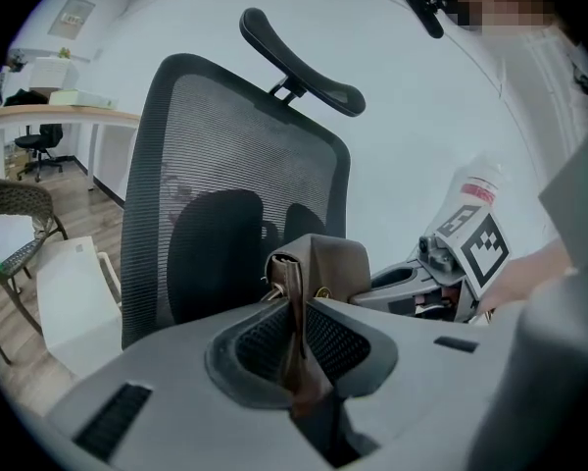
### How far does the camera sit from the spot at pixel column 383, row 148?
about 544 millimeters

### What's the distance to the spot at pixel column 183, row 119 from the camera position?
about 150 millimeters

### Distance between the spot at pixel column 369, row 300 and the spot at pixel column 198, row 124 please
about 330 millimeters

### Identify whichever of the spot at pixel column 198, row 124 and the spot at pixel column 330, row 315 lies farther from the camera.
the spot at pixel column 198, row 124

### How far does the camera sit from the spot at pixel column 281, row 225?
about 266 millimeters

### how far away is the spot at pixel column 266, row 123 from the camera in this shot
about 253 millimeters

### From this vantage point, how far off is the spot at pixel column 369, row 300?
about 143 millimeters

